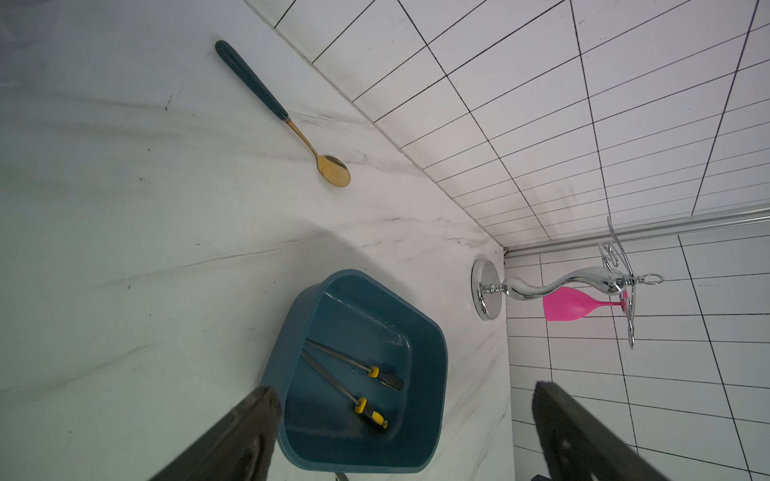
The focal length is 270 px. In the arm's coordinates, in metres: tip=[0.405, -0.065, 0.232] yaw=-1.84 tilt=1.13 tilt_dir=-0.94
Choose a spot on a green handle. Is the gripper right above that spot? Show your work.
Green handle: at (225, 51)
Going straight down, the gripper lands at: (186, 363)
Offset right in the image ~ -0.028 m (measured parallel to the ground, though from here the point appears right of the landing spot)
Offset up in the image ~ 0.284 m
Image right, in the arm's axes = (cos(yaw), sin(yaw)) = (cos(-1.84), sin(-1.84)) = (-0.266, -0.964)
Image up, in the arm's axes = (-sin(yaw), cos(yaw)) = (0.964, -0.266)
Move = offset right * image right + offset up * image up = -0.028 * (-0.266, -0.964) + 0.284 * (0.964, -0.266) = (0.281, -0.049) m
Target = tip + move = (0.405, -0.065) + (0.281, -0.049) = (0.686, -0.114) m
Length of the move = sqrt(0.281**2 + (-0.049)**2) = 0.285 m
Lined up (within 0.02 m)? 0.285 >= 0.02, so no
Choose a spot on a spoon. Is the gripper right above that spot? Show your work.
Spoon: at (333, 169)
Going straight down, the gripper lands at: (186, 363)
Offset right in the image ~ 0.118 m
Offset up in the image ~ 0.223 m
Image right, in the arm's axes = (cos(yaw), sin(yaw)) = (cos(-1.84), sin(-1.84)) = (-0.266, -0.964)
Image up, in the arm's axes = (-sin(yaw), cos(yaw)) = (0.964, -0.266)
Move = offset right * image right + offset up * image up = 0.118 * (-0.266, -0.964) + 0.223 * (0.964, -0.266) = (0.184, -0.173) m
Target = tip + move = (0.405, -0.065) + (0.184, -0.173) = (0.589, -0.238) m
Length of the move = sqrt(0.184**2 + (-0.173)**2) = 0.253 m
Lined up (within 0.02 m)? 0.253 >= 0.02, so no
